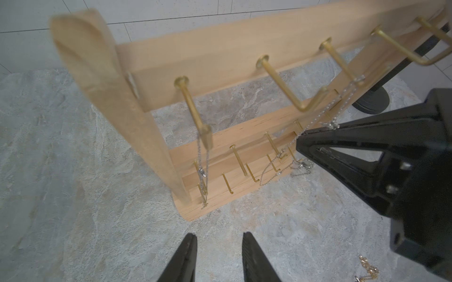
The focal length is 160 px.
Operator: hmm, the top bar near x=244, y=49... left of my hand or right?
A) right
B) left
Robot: A
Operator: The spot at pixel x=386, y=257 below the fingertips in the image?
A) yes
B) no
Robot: A
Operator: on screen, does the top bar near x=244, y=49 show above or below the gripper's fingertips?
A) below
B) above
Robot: B
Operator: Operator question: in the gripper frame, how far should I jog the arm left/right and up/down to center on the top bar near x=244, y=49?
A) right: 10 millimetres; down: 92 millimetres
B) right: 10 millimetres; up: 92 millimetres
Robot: B
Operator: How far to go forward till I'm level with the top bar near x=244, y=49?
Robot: 13 millimetres
